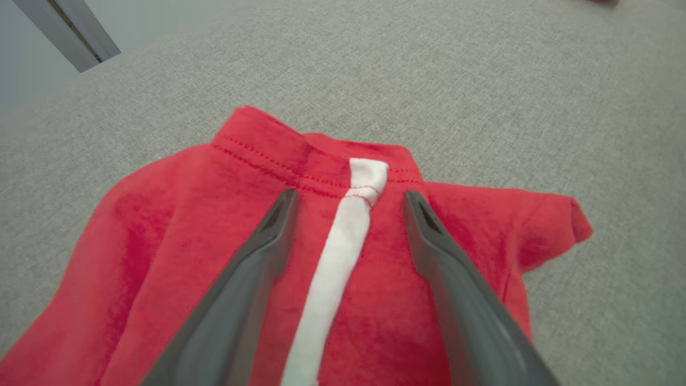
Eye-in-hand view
what's the real distance the spot at [117, 366] to the spot at [271, 99]
14.7 centimeters
What is the depth value of the spot at [271, 99]?
16.9 centimeters
Can you estimate how far the spot at [284, 151] is from the spot at [629, 190]?
18.6 centimeters
